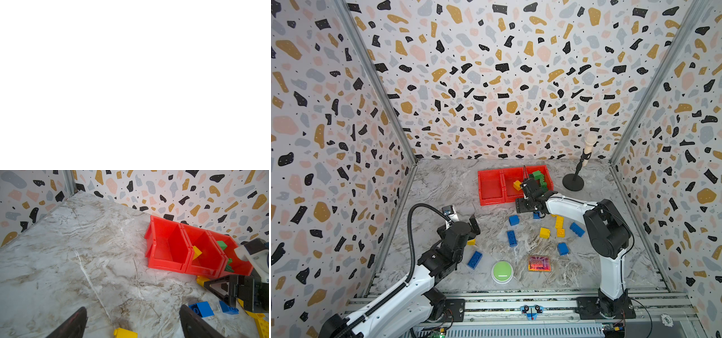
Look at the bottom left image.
<question>Which direction and how far sideways to align the fingertips with the small yellow brick located at x=124, y=332?</question>
<answer>left 0.013 m</answer>
<question>How far off is the small yellow brick located at x=124, y=332 from whoever took this picture?
[A] 0.300 m [B] 0.177 m</question>
<answer>B</answer>
